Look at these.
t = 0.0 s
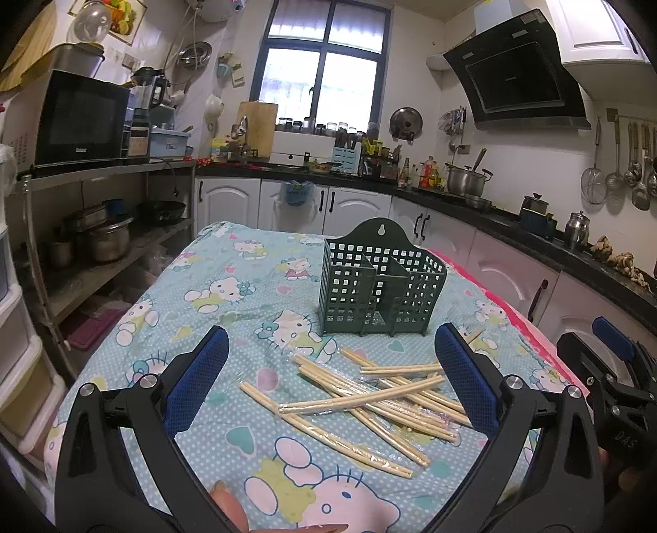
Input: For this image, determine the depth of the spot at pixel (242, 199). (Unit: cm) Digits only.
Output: 144.9
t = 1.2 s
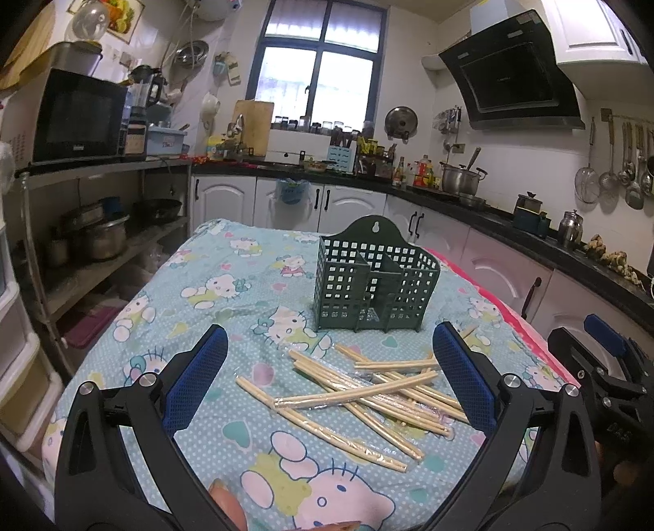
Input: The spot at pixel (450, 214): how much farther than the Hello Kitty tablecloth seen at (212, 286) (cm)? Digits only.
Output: 49.6
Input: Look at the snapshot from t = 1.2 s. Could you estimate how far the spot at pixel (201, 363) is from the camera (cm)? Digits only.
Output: 8.1
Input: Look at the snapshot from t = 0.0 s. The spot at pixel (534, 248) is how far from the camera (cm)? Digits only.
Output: 51.8
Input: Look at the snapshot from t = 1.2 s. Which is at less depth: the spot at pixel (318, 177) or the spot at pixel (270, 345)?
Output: spot at pixel (270, 345)
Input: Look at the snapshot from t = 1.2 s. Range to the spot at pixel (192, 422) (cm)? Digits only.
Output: 17.4
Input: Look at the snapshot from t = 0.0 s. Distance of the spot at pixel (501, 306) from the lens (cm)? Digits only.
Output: 49.2
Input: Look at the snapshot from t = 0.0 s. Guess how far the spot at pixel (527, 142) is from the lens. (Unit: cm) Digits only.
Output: 97.9
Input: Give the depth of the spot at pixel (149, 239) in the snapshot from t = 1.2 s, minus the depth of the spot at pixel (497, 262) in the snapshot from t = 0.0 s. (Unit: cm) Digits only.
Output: 27.9
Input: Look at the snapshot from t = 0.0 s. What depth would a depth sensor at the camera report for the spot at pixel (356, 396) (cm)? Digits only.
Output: 23.6
